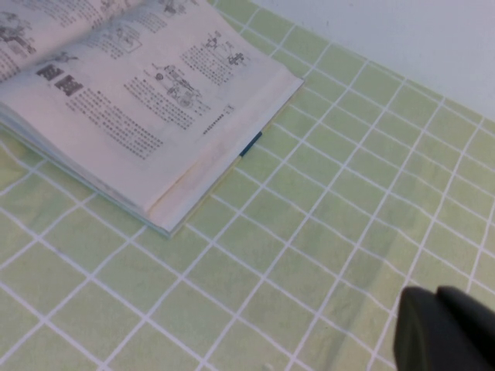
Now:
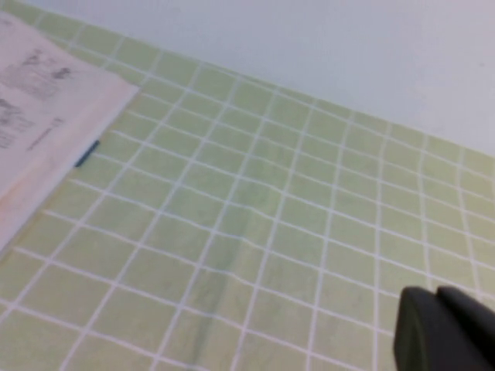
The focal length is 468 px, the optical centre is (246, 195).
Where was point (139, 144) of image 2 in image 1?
[297, 141]
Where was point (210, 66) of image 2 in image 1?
[375, 66]
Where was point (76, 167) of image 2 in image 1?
[240, 156]
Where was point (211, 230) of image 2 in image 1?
[355, 244]
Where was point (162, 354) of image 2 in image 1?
[298, 356]
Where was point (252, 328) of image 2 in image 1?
[382, 355]
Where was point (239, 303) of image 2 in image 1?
[373, 325]
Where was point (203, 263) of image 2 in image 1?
[343, 277]
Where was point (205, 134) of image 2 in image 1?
[360, 139]
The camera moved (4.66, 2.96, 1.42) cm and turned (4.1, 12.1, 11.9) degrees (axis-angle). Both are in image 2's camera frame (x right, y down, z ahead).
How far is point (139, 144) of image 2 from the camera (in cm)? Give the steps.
Match in image 1: (297, 141)
Lens distortion: small
Corrected for the turn = (297, 141) rotated by (-4.1, -12.1, -11.9) degrees = (190, 175)
Parallax in x = 190 - 139 = 51 px
Pixels from centre = 190 - 246 = -56 px
Depth = (focal length · move right - pixels from centre · move ahead) / parallax = (468 · 4.66 - (-56) · 1.42) / 51 = (2180.88 - (-79.52)) / 51 = 2260.4 / 51 = 44.3 cm
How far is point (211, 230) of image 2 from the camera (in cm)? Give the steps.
Match in image 1: (355, 244)
Lens distortion: small
Corrected for the turn = (355, 244) rotated by (-4.1, -12.1, -11.9) degrees = (266, 263)
Parallax in x = 266 - 211 = 55 px
Pixels from centre = 266 - 246 = 20 px
Depth = (focal length · move right - pixels from centre · move ahead) / parallax = (468 · 4.66 - 20 · 1.42) / 55 = (2180.88 - 28.4) / 55 = 2152.48 / 55 = 39.1 cm
